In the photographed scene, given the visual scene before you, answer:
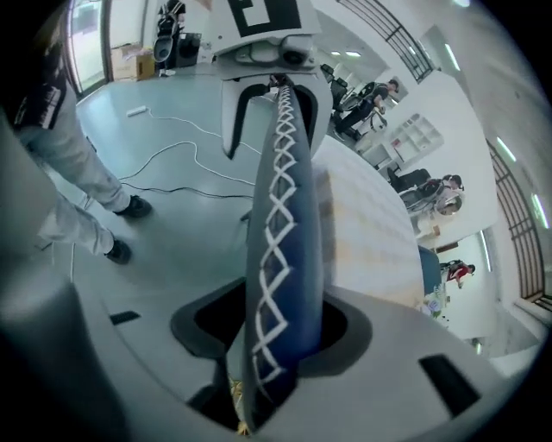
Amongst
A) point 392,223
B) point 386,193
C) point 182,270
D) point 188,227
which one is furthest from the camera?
point 188,227

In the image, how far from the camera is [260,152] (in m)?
1.26

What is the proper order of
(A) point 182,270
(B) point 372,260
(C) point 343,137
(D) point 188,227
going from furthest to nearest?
1. (C) point 343,137
2. (D) point 188,227
3. (A) point 182,270
4. (B) point 372,260

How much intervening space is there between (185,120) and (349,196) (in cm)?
161.4

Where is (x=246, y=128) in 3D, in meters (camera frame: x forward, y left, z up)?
(1.324, 0.331, 1.036)

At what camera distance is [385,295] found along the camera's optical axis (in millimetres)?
183

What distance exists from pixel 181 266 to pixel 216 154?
0.92 m

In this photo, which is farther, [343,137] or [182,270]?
[343,137]

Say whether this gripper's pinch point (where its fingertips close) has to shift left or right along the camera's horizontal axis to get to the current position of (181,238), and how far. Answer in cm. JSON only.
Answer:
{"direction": "left", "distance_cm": 56.5}

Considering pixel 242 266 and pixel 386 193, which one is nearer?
pixel 386 193

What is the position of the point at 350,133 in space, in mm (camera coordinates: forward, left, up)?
(2832, -2036, 2242)

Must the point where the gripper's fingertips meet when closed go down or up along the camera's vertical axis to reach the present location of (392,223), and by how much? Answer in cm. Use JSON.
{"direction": "up", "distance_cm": 3.4}

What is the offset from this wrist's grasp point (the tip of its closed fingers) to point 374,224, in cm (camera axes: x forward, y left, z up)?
(14.3, -23.3, 3.7)

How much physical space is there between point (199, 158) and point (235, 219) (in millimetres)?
609

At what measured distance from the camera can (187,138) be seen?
3.075 ft

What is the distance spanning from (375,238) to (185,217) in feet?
3.10

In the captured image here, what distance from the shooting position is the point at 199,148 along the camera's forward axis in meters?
0.96

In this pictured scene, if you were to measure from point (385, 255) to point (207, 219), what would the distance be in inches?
35.73

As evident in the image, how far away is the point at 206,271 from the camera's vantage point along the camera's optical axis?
69.9 cm

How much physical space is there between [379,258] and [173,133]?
157.8cm

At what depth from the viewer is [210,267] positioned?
2.354 ft

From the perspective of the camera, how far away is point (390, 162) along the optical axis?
2.32 meters

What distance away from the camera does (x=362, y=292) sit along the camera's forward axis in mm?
161

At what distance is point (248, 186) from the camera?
1.05m

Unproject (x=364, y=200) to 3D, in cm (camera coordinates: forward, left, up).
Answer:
(26.6, -20.9, 3.8)

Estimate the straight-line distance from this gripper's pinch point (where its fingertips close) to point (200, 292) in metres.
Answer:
0.79

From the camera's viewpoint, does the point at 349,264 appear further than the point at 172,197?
No
